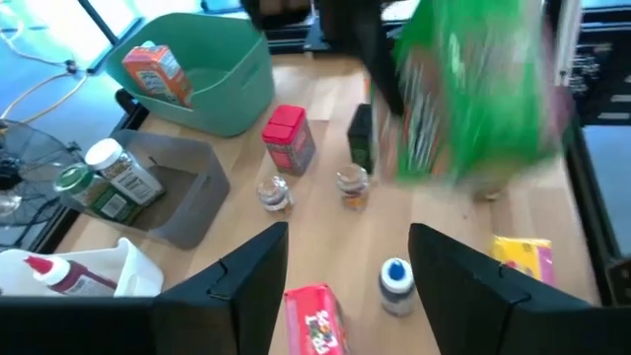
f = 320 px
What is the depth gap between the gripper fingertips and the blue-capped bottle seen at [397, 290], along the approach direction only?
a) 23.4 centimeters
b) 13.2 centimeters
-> b
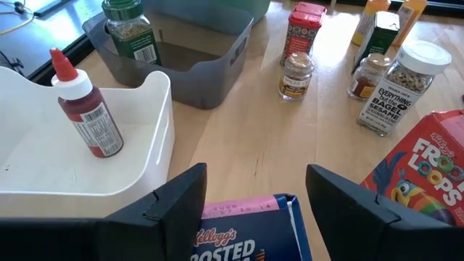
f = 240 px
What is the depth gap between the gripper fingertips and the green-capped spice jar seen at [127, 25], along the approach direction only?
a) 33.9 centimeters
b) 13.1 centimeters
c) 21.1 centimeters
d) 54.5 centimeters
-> c
